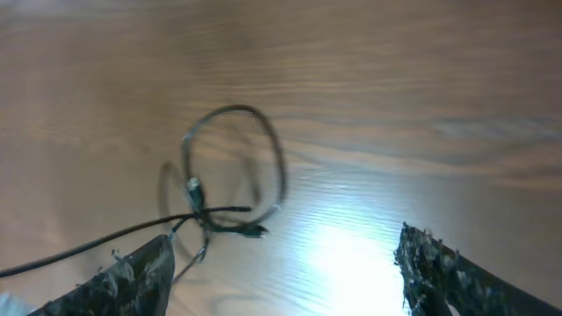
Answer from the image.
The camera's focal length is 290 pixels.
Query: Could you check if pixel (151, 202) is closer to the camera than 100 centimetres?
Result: yep
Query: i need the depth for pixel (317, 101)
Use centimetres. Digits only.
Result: 29.5
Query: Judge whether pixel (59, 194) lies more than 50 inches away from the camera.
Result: nope
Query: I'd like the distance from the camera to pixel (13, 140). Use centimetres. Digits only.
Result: 63.0
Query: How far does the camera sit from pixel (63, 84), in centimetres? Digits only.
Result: 50.5
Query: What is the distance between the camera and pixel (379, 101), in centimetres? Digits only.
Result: 26.7
